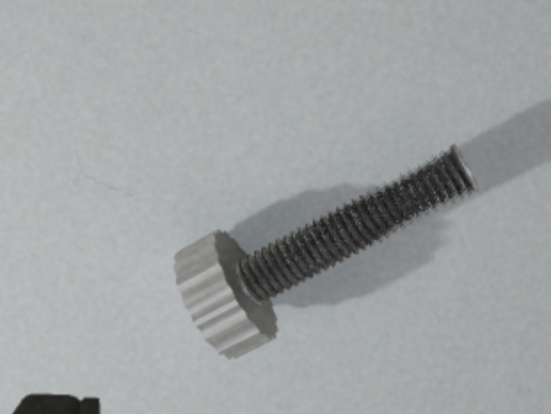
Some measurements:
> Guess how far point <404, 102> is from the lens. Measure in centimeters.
around 16.1 cm
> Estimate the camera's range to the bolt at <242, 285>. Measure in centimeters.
around 15.5 cm
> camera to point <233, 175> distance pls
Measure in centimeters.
around 16.7 cm
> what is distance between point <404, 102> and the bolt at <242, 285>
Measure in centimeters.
around 5.5 cm
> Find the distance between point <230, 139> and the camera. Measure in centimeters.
around 16.4 cm
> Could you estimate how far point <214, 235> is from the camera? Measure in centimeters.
around 15.6 cm
